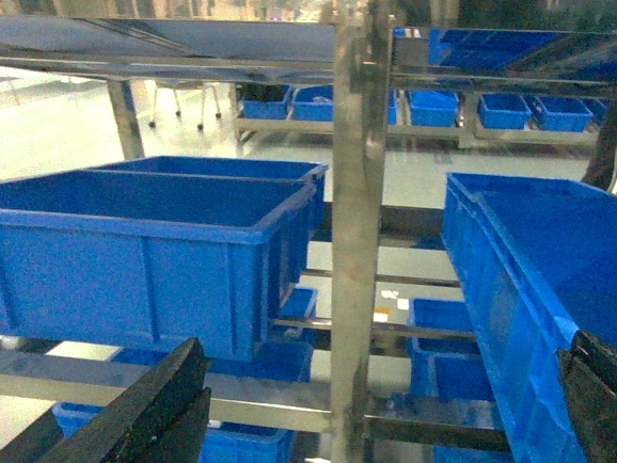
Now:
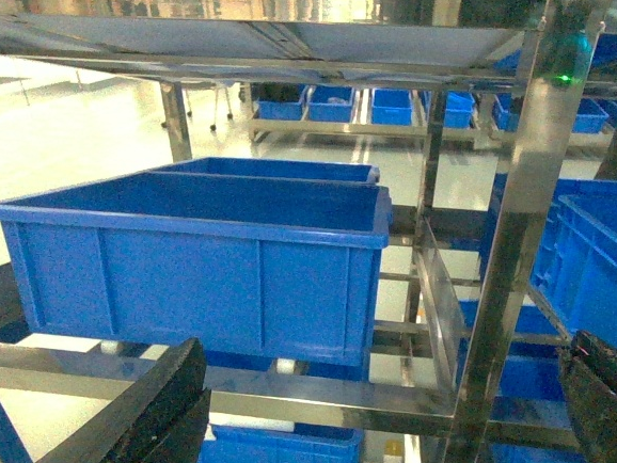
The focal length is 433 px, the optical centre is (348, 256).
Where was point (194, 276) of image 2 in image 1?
[85, 272]
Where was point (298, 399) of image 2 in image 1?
hidden
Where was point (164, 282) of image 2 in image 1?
[57, 278]
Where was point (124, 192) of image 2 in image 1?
[52, 190]
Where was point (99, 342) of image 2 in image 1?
[2, 338]
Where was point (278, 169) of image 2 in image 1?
[227, 167]
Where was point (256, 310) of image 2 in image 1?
[147, 306]
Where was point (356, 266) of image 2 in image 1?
[237, 261]
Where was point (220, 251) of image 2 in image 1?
[106, 247]
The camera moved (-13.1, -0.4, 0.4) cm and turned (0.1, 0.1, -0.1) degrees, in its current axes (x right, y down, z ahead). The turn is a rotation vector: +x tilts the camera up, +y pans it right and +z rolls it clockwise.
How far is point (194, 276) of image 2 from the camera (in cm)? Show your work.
In image 1: (85, 272)
Lens distortion: small
Corrected for the turn = (85, 272) rotated by (-0.1, -0.1, 0.1) degrees = (84, 272)
Parallax in x = 84 − 194 = -110 px
Pixels from centre = 84 − 348 = -264 px
Depth = (focal length × move right − pixels from centre × move ahead) ÷ parallax = (433 × (-13.1) − (-264) × 0.4) ÷ (-110) = (-5672.3 − (-105.6)) ÷ (-110) = -5566.7 ÷ (-110) = 50.6 cm
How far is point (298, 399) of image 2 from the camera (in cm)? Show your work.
In image 1: hidden, so can't triangulate
Depth by eye ≈ 47.7 cm
